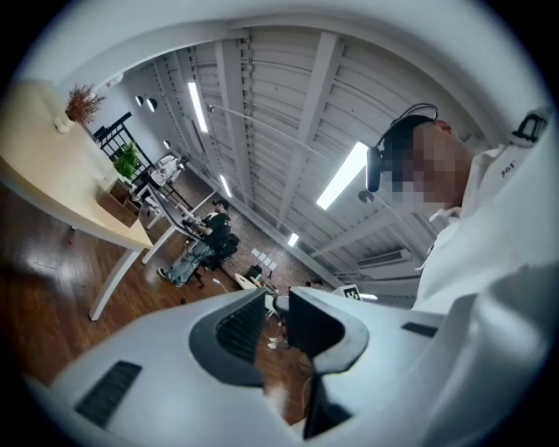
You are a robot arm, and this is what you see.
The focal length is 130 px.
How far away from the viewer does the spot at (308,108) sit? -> It's roughly 123.2 cm from the lens.
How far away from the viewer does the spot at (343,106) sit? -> It's roughly 119.1 cm from the lens.
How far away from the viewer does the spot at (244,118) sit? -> It's roughly 225.2 cm from the lens.
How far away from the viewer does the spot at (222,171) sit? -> It's roughly 524.1 cm from the lens.
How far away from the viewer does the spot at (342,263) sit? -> It's roughly 411.5 cm from the lens.
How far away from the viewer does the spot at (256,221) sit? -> It's roughly 519.1 cm from the lens.
